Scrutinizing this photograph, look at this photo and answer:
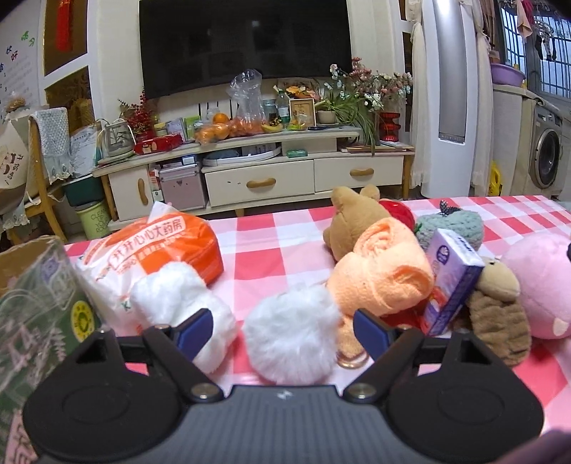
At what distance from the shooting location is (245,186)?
1213 mm

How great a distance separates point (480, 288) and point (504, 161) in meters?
1.88

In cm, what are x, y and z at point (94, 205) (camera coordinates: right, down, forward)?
(-104.5, -24.1, 117.7)

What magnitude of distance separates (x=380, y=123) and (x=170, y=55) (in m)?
1.23

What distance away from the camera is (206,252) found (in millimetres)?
229

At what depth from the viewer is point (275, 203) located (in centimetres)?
127.5

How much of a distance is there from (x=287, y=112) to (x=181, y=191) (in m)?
0.65

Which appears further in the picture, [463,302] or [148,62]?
[148,62]

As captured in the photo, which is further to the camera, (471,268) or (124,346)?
(471,268)

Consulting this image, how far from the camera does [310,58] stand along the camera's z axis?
114.0cm

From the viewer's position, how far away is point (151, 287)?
15.0 cm

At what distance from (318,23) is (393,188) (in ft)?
3.40

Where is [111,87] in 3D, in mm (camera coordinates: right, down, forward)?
(-988, -925, 1070)

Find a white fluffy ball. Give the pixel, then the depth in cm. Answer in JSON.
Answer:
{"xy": [293, 336], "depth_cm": 13.5}

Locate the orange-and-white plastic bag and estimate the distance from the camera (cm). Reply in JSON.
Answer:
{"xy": [157, 249], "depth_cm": 19.7}

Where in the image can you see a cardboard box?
[32, 286]

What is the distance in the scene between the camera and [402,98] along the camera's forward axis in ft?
4.04

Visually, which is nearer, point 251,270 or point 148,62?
point 251,270

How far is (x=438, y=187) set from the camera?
1.26m

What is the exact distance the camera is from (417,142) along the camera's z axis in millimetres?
1211
